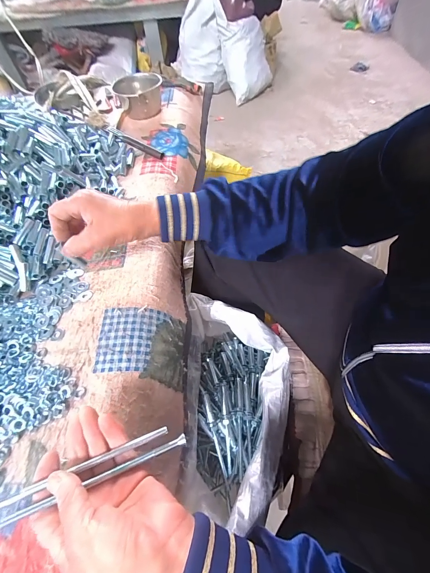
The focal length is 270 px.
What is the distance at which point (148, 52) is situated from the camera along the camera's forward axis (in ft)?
6.41

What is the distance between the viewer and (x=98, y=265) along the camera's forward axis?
1.370 ft

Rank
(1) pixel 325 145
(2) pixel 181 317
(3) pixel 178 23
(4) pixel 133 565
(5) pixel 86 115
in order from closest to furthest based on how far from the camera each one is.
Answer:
(4) pixel 133 565
(2) pixel 181 317
(5) pixel 86 115
(1) pixel 325 145
(3) pixel 178 23

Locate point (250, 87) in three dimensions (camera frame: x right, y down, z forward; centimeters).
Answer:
(23.8, -135.1, 184.6)

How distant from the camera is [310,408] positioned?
0.46 metres

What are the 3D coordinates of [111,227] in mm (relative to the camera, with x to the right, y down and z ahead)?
(-118, -67, 310)

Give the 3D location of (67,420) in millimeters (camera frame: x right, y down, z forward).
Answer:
(-159, 145, 294)

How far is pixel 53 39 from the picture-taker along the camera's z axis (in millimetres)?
1754

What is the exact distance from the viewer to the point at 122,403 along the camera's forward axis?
0.963 ft

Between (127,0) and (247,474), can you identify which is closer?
(247,474)

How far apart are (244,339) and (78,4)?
2.40m

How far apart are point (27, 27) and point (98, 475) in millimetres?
2577

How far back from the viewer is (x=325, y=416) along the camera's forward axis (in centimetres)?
44.4

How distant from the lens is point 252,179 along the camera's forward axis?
1.135ft

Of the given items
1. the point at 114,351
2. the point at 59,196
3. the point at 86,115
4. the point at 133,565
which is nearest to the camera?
the point at 133,565

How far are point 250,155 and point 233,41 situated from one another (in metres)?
0.81

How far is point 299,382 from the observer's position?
1.556ft

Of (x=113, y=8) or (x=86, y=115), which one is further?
(x=113, y=8)

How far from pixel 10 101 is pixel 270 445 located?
1115 millimetres

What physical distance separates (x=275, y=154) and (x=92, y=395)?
1.63 meters

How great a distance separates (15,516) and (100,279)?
0.27 metres

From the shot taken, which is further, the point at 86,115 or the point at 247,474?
the point at 86,115

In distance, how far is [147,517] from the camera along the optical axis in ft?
0.63
